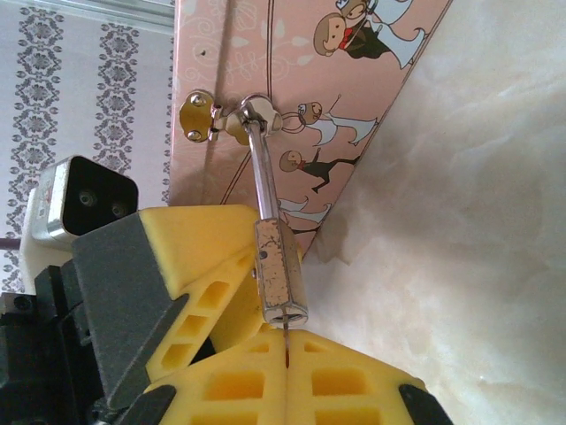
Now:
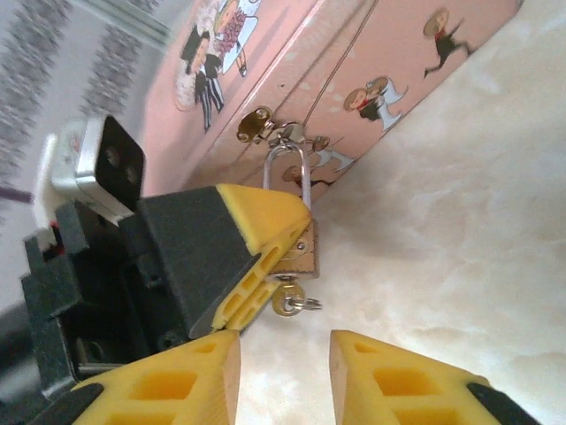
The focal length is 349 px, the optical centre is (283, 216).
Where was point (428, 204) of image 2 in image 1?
[476, 165]
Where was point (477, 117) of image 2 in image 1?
out of view
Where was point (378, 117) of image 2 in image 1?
[382, 50]
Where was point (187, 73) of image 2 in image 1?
hidden
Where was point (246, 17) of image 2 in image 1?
out of view
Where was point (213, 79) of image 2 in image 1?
hidden
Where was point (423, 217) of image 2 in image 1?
[470, 189]
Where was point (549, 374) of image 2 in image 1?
out of view
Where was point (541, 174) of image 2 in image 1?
out of view
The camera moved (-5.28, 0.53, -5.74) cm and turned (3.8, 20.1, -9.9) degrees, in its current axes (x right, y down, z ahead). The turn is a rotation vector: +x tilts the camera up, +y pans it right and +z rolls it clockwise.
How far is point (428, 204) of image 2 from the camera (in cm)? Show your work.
In image 1: (476, 165)
Lens distortion: small
Without the rotation = (476, 165) rotated by (-3.8, -20.1, 9.9) degrees = (340, 213)
Parallax in x = 340 − 428 = -88 px
Pixels from centre = 340 − 283 = 57 px
Depth = (focal length × move right − pixels from centre × move ahead) ÷ parallax = (349 × (-5.28) − 57 × (-5.74)) ÷ (-88) = (-1842.72 − (-327.18)) ÷ (-88) = -1515.54 ÷ (-88) = 17.2 cm
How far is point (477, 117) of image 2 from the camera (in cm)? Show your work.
In image 1: out of view, so can't triangulate
Estimated depth ≈ 16.4 cm
